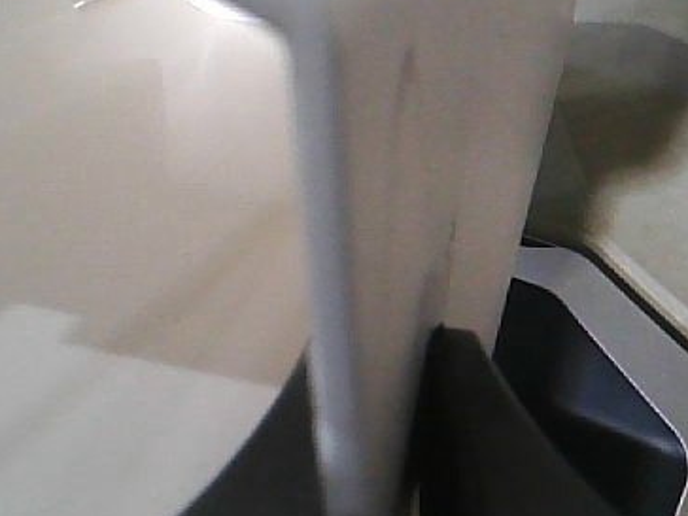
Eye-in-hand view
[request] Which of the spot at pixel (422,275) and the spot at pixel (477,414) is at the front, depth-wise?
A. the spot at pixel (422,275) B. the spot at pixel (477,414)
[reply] B. the spot at pixel (477,414)
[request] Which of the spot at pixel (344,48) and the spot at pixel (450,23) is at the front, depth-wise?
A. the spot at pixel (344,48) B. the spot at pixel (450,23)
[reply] A. the spot at pixel (344,48)
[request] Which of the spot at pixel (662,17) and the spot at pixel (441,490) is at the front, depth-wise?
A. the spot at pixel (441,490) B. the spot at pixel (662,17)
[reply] A. the spot at pixel (441,490)
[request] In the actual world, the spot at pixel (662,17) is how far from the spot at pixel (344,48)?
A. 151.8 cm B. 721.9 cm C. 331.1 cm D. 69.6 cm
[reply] D. 69.6 cm
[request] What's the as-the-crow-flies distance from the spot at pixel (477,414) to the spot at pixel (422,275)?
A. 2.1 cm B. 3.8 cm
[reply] B. 3.8 cm
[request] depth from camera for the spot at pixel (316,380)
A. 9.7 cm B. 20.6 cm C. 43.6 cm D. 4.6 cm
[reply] A. 9.7 cm
